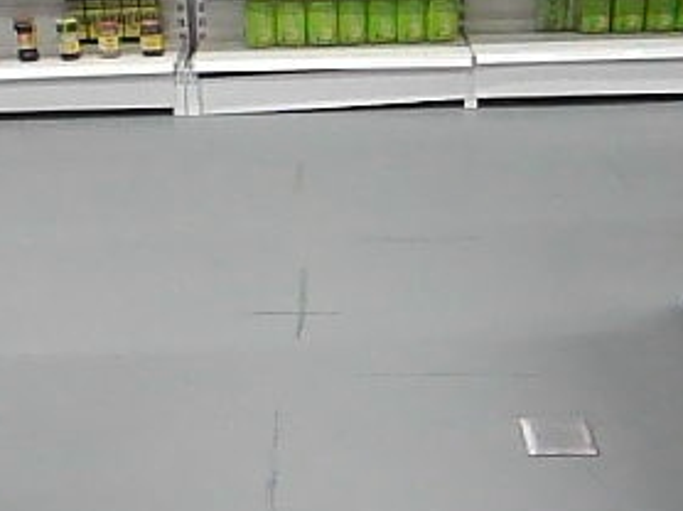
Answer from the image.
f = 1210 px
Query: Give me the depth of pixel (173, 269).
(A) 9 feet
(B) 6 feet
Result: A
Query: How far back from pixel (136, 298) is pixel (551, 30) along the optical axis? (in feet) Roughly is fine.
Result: 5 feet.
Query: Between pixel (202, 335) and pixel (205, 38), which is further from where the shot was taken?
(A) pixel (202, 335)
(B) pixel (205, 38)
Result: B
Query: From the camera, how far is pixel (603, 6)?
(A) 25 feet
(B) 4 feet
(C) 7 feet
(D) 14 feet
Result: D
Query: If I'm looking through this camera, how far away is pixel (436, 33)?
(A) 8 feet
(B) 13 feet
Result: B
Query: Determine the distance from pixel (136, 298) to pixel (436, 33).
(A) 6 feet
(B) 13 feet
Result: A
